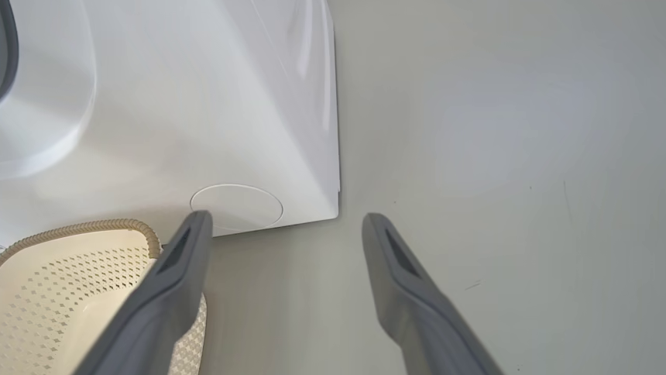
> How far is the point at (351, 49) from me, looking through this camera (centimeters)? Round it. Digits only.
61
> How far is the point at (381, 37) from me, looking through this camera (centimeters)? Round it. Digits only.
60
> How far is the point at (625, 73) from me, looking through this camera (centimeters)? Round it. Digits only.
45
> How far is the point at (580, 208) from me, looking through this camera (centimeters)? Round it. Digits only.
39
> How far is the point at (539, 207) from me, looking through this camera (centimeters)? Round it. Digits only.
40
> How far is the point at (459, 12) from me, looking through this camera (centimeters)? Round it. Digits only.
57
